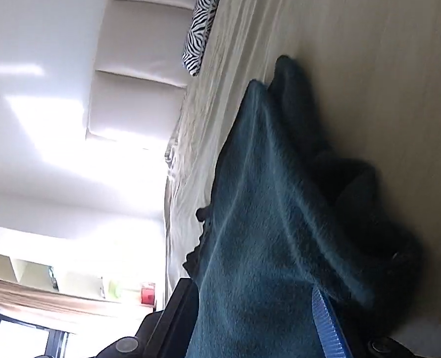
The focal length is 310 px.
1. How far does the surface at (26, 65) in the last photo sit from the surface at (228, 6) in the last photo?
Best guess: 1.67 m.
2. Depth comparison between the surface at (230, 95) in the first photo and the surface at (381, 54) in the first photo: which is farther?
The surface at (230, 95) in the first photo is the more distant one.
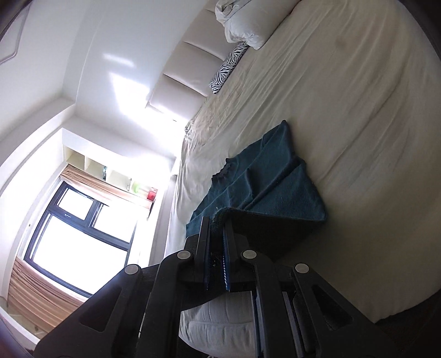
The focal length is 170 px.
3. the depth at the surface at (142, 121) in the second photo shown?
Depth: 2.10 m.
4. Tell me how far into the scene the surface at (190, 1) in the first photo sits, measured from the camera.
It's roughly 1.44 m from the lens.
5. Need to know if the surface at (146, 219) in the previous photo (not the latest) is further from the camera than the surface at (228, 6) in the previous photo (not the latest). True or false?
true
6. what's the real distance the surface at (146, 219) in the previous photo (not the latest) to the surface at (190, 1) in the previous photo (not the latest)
My estimate is 1.66 m.
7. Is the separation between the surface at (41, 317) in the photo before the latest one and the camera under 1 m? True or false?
false
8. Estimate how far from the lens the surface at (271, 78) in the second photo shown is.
Its depth is about 0.53 m.
